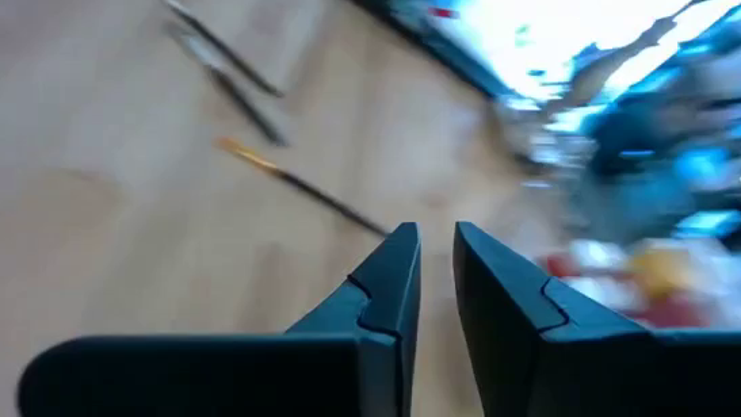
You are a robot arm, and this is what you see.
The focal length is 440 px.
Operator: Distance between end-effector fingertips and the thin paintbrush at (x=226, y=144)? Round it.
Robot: ~10 in
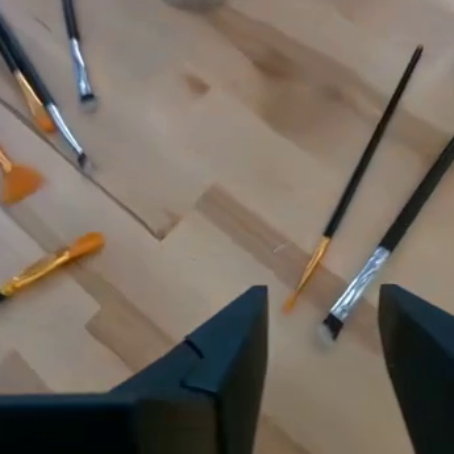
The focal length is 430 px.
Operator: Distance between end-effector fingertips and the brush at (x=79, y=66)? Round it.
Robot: ~9 in
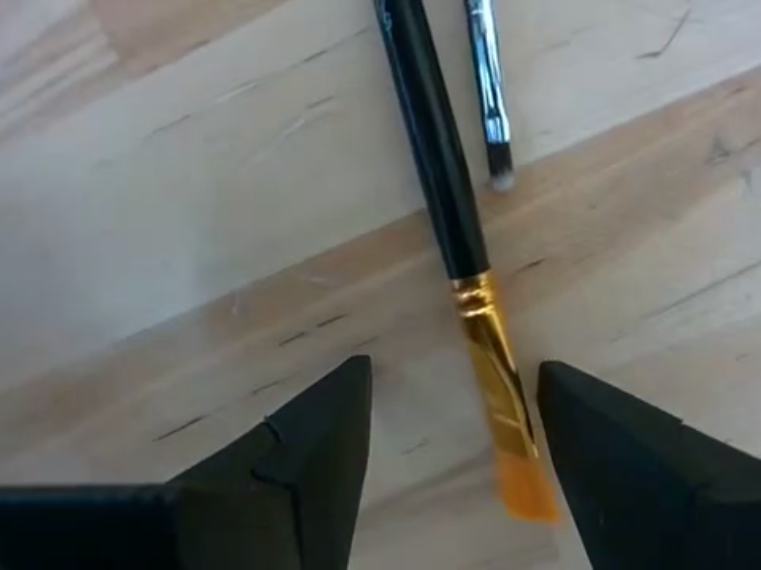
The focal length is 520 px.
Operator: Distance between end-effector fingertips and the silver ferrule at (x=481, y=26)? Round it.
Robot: ~3 in
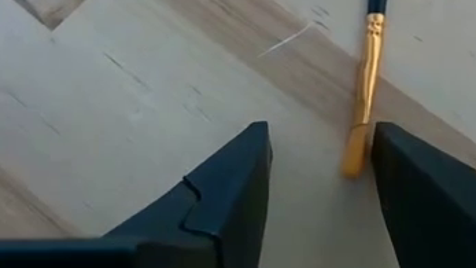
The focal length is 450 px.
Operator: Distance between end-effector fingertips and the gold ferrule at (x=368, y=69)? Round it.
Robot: ~1 in
